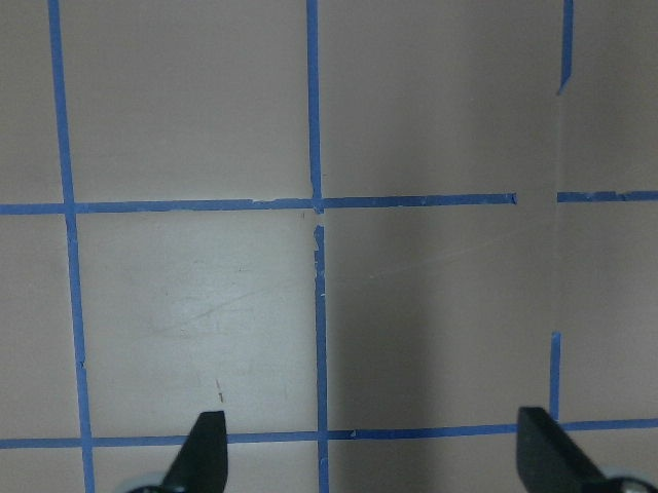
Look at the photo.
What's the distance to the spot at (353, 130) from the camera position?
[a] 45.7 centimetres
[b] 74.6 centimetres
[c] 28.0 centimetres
a
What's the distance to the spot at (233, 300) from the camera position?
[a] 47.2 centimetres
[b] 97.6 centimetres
a
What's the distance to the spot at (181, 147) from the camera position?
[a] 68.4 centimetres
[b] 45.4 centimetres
b
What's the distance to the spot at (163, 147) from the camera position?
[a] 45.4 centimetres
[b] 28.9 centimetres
a
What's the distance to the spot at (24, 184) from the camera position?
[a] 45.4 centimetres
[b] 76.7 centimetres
a
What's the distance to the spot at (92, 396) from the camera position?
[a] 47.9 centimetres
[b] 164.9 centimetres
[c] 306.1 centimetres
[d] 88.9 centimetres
a
